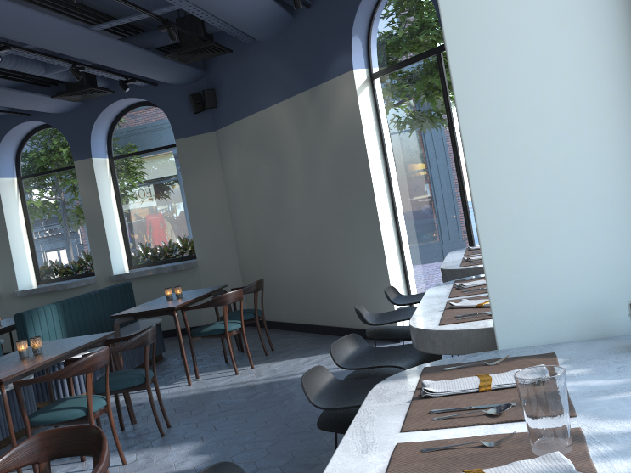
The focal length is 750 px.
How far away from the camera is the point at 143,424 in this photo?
5.90 meters

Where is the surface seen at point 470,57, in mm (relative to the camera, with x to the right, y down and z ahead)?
(399, -461, 1952)

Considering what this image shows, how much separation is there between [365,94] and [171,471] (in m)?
4.15

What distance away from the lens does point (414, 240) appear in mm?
7271

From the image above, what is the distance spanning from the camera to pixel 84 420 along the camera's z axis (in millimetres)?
4688

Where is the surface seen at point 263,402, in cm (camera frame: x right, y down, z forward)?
(-41, 131, 595)

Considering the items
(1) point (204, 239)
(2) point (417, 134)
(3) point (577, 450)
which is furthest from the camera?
(1) point (204, 239)

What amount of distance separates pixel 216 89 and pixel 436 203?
4123 mm

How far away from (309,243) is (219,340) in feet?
6.33

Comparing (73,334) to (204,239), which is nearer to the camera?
(73,334)

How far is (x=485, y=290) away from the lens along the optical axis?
3023 millimetres

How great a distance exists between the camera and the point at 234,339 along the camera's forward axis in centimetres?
932

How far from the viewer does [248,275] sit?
9986mm

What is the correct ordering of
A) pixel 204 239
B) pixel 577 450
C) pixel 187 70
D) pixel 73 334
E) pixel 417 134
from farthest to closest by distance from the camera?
pixel 204 239 > pixel 187 70 > pixel 73 334 > pixel 417 134 > pixel 577 450

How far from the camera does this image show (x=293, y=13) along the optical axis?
797cm

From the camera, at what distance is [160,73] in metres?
9.12

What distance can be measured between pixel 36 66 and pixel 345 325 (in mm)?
4677

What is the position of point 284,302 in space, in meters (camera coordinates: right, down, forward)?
(-0.38, 0.81, 9.25)

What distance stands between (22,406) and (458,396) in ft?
12.2

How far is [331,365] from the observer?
686cm

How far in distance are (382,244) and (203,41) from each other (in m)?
3.10

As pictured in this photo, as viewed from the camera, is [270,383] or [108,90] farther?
[108,90]

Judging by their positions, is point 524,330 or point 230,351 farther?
point 230,351
